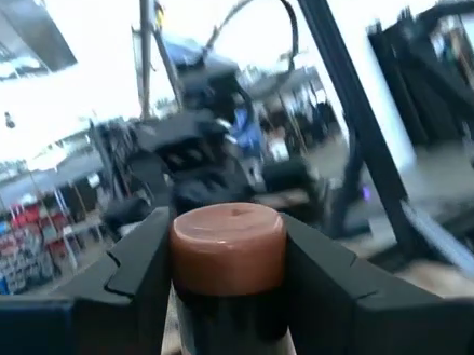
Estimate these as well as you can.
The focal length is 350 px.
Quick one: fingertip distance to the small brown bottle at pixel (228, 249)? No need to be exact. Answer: Approximately 3cm.
